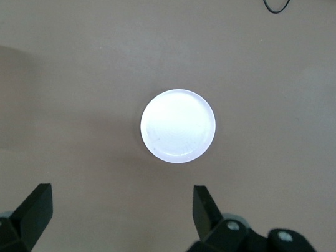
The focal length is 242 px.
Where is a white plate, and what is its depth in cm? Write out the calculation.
Position in the image: (178, 126)
Edges: (140, 126), (216, 126)
Apparent size = 216 − 140 = 76 px
Physical size ≈ 18.6 cm
Distance = focal length × physical size ÷ apparent size = 242 × 18.6 ÷ 76 = 59.2 cm
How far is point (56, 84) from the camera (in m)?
0.606
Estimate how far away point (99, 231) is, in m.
0.639
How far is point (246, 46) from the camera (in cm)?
59.2
